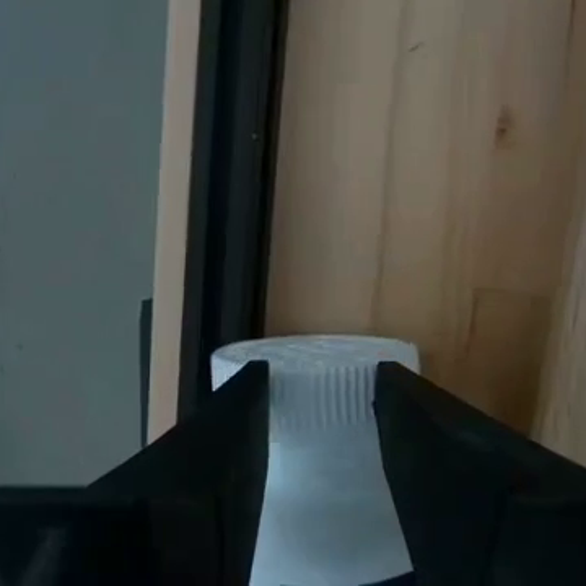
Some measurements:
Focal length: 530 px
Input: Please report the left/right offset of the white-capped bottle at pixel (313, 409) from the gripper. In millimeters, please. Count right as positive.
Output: -4
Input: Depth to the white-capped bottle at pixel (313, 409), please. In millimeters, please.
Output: 108
